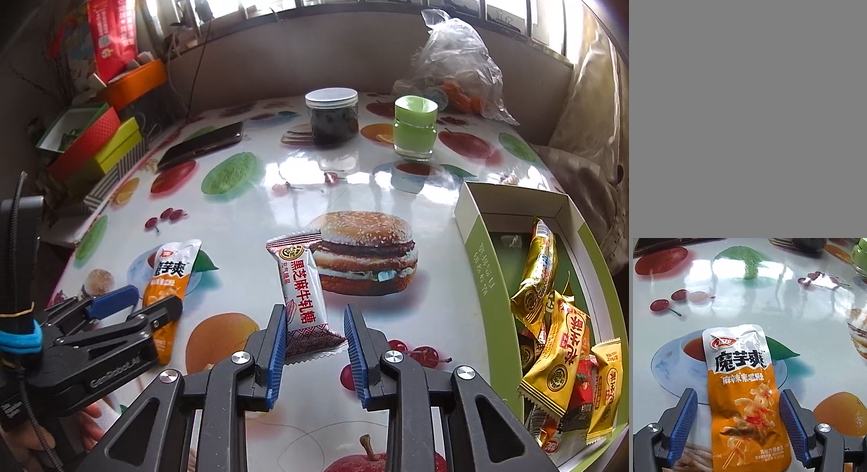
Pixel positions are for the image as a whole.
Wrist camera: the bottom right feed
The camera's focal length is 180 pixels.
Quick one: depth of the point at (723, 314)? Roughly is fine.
From the viewpoint of this photo, the point at (723, 314) is 7 in away.
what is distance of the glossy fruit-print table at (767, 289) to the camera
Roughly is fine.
The glossy fruit-print table at (767, 289) appears at a camera distance of 8 in.
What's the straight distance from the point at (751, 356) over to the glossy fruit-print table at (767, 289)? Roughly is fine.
distance from the point at (751, 356) to the glossy fruit-print table at (767, 289) is roughly 4 in
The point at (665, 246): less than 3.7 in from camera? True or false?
False
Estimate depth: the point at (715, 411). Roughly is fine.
The depth of the point at (715, 411) is 5 in.
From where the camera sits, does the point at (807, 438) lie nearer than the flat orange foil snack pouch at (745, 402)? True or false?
True
